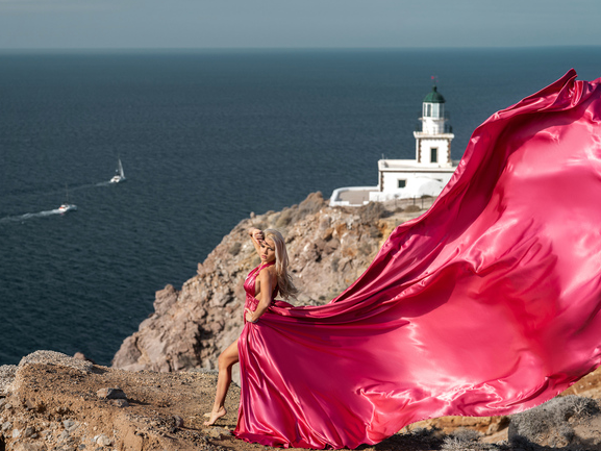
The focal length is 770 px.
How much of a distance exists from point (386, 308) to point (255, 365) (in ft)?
5.63

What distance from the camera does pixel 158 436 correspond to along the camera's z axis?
8.65 metres

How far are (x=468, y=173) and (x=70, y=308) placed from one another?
133 feet

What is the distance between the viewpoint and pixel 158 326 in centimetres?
3523

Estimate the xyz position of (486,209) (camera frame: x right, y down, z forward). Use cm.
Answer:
(220, -19, 918)

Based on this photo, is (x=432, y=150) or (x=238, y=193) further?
(x=238, y=193)

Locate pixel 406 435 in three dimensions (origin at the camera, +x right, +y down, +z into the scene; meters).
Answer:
(1.40, 2.78, 10.29)

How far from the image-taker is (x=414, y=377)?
9.23 metres

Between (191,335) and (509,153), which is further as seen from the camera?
(191,335)

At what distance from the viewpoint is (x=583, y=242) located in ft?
28.4

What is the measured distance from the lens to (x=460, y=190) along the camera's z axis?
9.16 metres

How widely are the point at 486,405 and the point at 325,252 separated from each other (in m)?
23.1

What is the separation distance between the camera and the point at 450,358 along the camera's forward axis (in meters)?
9.21

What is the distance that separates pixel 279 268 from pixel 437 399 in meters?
2.37

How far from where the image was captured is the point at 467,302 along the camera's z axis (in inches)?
365

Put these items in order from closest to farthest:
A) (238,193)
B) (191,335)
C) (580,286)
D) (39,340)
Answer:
(580,286), (191,335), (39,340), (238,193)

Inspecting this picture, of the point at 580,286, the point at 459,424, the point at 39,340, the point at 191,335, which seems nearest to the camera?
the point at 580,286

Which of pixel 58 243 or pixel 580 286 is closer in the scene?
pixel 580 286

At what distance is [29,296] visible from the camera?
47.3m

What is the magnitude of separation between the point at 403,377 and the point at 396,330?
0.56 m

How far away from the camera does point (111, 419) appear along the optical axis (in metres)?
9.36

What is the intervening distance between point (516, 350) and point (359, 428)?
2.01 metres

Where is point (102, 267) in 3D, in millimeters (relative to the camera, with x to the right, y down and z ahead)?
(-13724, 2891, 53185)
